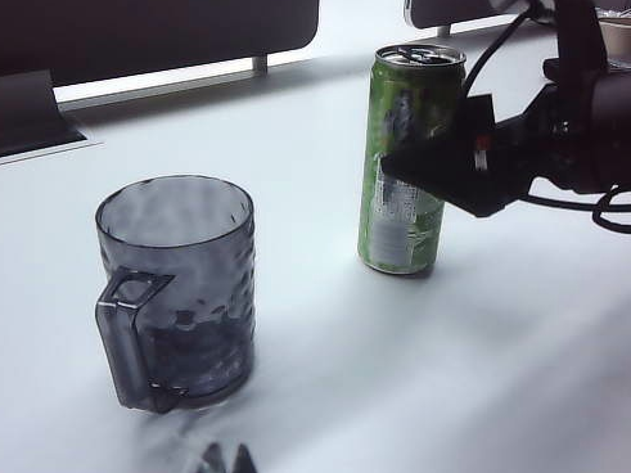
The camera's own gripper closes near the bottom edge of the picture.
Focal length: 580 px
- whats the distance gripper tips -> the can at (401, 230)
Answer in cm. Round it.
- around 30 cm
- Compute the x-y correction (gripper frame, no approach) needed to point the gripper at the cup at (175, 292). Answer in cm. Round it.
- 4 cm to the left, then 7 cm down
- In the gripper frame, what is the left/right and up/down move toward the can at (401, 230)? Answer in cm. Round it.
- 8 cm to the right, then 10 cm down
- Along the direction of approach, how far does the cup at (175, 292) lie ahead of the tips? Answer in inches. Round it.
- around 6 in
